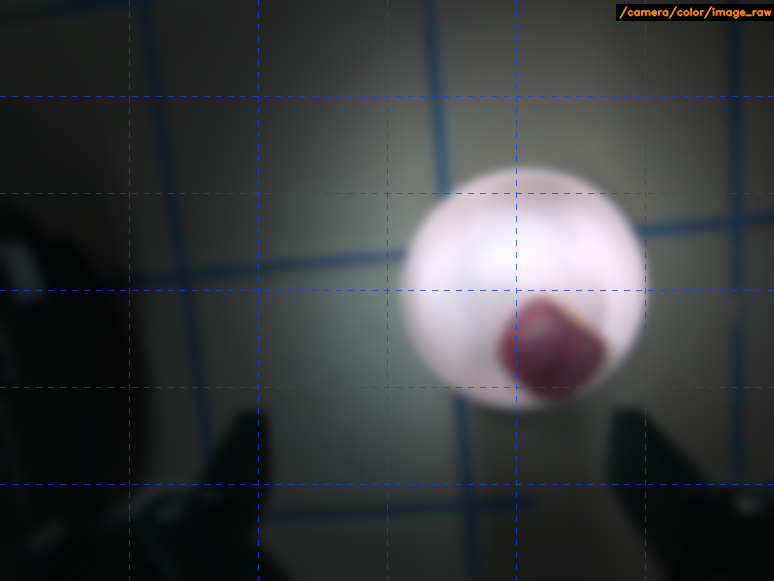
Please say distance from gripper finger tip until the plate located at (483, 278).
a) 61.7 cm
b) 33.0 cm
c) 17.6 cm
b
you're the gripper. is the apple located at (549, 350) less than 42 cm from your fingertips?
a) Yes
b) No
a
